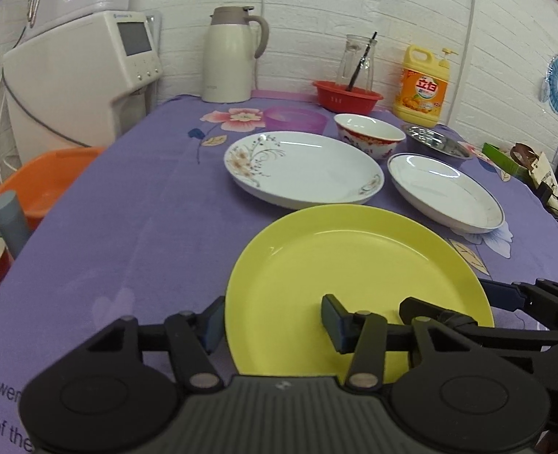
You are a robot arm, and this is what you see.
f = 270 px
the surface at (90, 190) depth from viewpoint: 26.8 cm.
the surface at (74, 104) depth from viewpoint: 46.8 cm.
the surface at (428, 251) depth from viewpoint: 19.2 cm.
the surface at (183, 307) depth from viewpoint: 17.2 cm.
